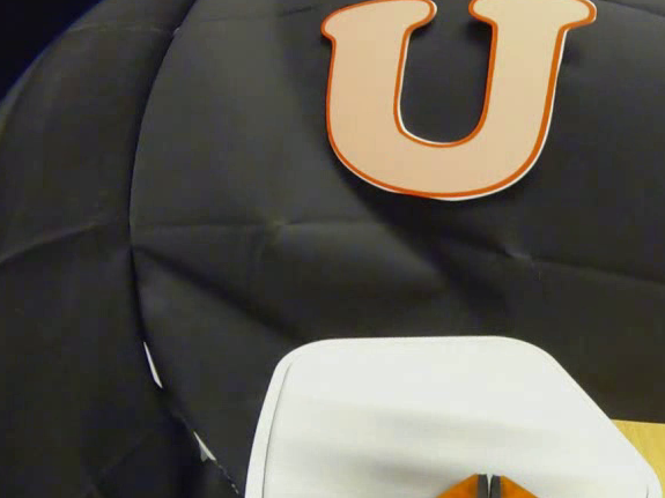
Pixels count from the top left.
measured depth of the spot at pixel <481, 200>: 40 centimeters.
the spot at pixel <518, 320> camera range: 43 centimeters.
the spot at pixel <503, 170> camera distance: 37 centimeters.
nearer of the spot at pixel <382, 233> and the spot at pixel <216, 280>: The spot at pixel <382, 233>.
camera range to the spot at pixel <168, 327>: 62 centimeters.
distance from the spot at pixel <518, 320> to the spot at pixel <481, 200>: 19 centimeters.
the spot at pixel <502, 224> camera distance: 39 centimeters.
